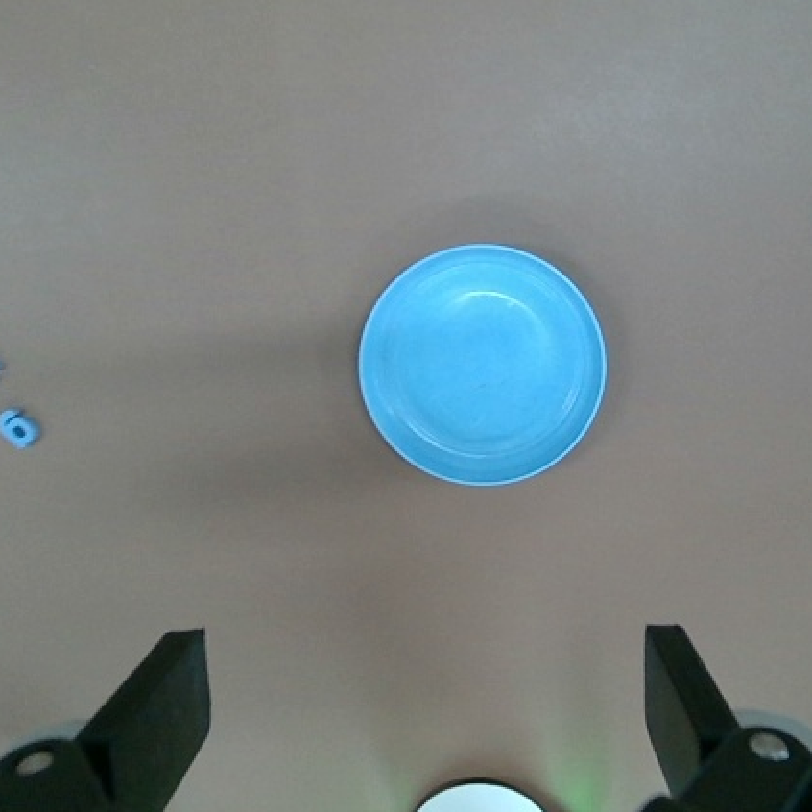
Query: Does the blue plate have a width larger than 3 in?
Result: yes
